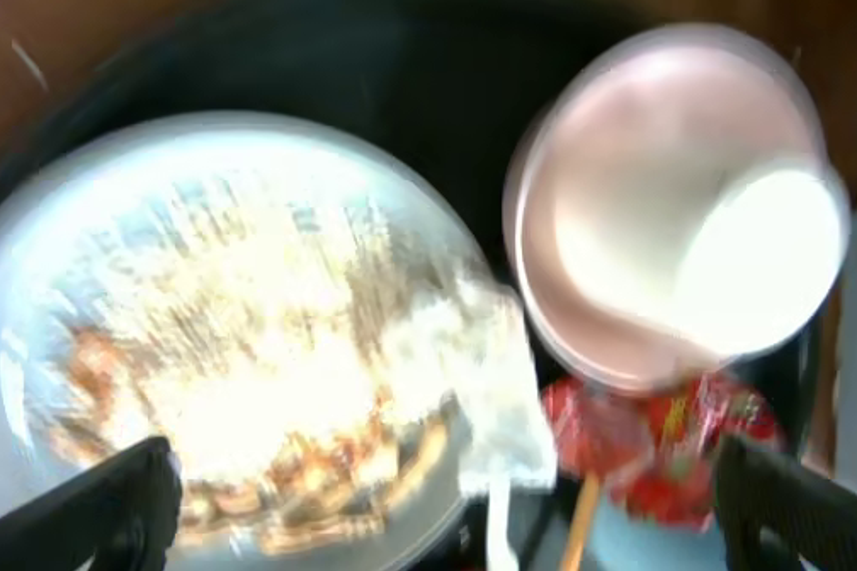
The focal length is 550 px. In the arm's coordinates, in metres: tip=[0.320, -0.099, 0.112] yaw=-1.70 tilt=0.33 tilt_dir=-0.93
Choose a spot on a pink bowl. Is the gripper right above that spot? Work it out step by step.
Pink bowl: at (582, 201)
Spot straight below the gripper: (373, 289)
Gap right in the image ≈ 0.068 m
Gap up in the image ≈ 0.035 m
Image right, in the arm's axes = (cos(yaw), sin(yaw)) = (cos(-1.70), sin(-1.70)) = (-0.129, -0.992)
Image up, in the arm's axes = (-sin(yaw), cos(yaw)) = (0.992, -0.129)
Move = gap right × image right + gap up × image up = 0.068 × (-0.129, -0.992) + 0.035 × (0.992, -0.129) = (0.026, -0.072) m
Goal = tip + move = (0.320, -0.099) + (0.026, -0.072) = (0.346, -0.171) m
Length of the move = √(0.026² + (-0.072)²) = 0.077 m
Lined up (within 0.02 m)? 0.077 ≥ 0.02, so no
